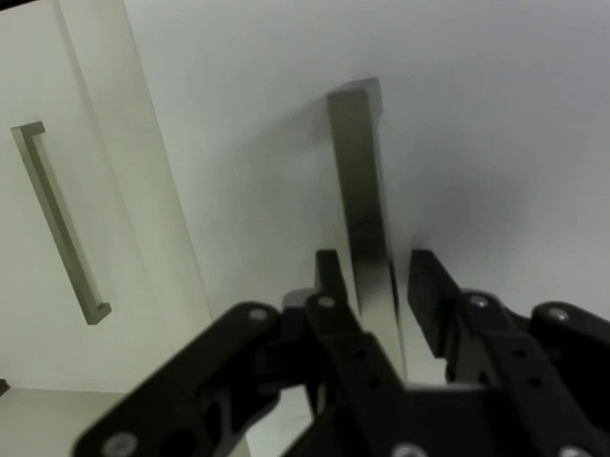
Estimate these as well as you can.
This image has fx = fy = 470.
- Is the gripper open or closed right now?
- Open
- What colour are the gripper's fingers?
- The gripper's fingers are black.
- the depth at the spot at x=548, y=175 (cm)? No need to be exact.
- The camera is 15 cm from the spot at x=548, y=175.
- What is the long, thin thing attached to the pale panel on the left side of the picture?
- It's a straight metal bar handle.
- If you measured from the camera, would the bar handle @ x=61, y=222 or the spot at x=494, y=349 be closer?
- Looks like the spot at x=494, y=349.
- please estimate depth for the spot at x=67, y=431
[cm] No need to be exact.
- Its depth is about 63 cm.
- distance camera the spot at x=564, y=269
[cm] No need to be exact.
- I'd say 16 cm.
